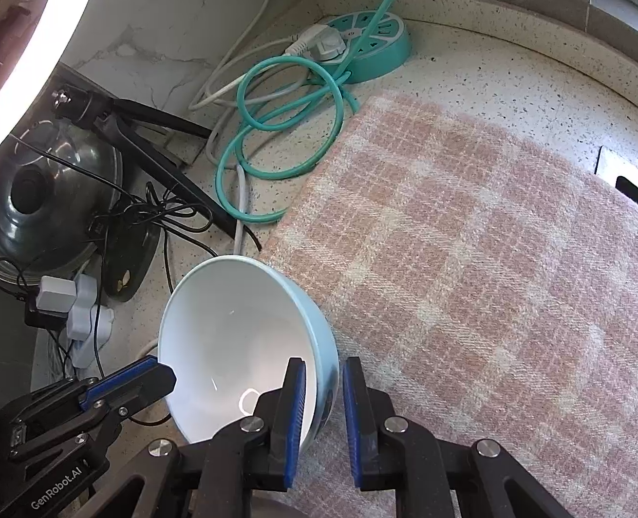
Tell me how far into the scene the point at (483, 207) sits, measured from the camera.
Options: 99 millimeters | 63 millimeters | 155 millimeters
155 millimeters
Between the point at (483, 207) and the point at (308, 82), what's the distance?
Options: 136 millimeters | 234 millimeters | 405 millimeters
234 millimeters
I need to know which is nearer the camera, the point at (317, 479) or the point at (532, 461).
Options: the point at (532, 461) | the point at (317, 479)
the point at (532, 461)
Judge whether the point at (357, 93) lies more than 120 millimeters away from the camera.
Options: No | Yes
Yes
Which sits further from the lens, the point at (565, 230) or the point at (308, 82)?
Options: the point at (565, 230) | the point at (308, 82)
the point at (308, 82)
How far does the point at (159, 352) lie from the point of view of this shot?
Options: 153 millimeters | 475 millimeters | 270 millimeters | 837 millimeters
153 millimeters
